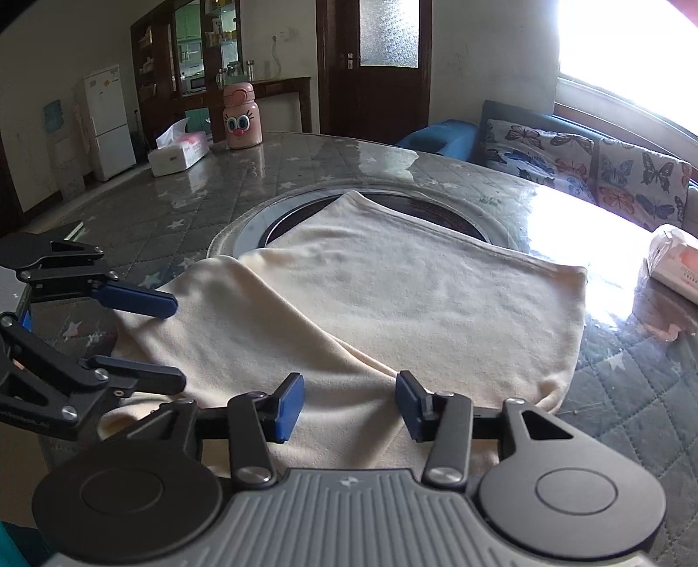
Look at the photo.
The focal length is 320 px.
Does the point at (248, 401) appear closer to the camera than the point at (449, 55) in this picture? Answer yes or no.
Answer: Yes
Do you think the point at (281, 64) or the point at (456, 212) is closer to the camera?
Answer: point at (456, 212)
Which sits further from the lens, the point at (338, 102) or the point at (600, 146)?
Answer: point at (338, 102)
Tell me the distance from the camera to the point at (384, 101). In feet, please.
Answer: 6.6
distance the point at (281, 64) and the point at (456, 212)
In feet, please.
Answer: 8.3
